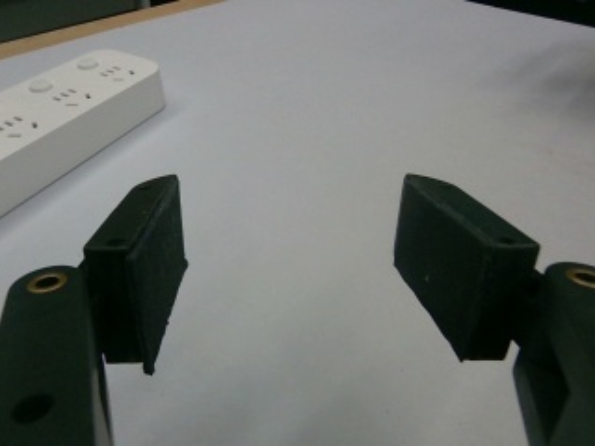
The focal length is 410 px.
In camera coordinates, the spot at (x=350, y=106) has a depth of 13 inches.
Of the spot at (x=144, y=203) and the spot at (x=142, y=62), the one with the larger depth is the spot at (x=142, y=62).
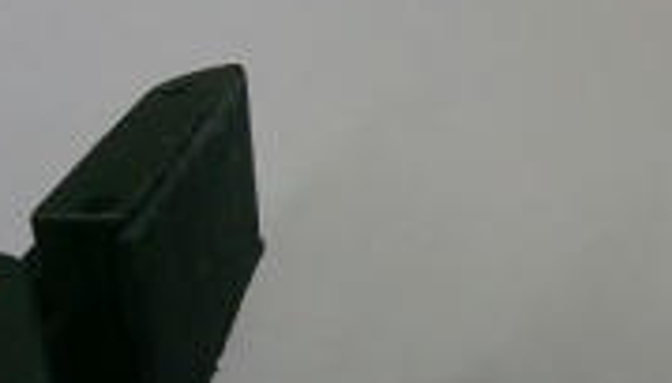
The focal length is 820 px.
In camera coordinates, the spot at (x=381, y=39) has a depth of 8 inches.
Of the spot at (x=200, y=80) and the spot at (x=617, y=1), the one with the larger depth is the spot at (x=617, y=1).
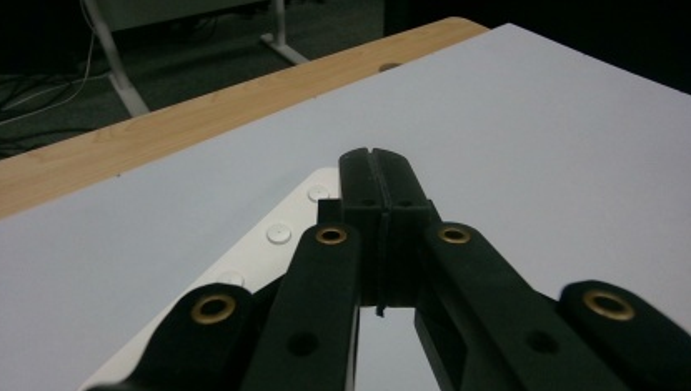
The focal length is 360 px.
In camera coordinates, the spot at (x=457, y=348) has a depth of 3 inches.
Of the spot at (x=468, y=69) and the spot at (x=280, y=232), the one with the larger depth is the spot at (x=468, y=69).
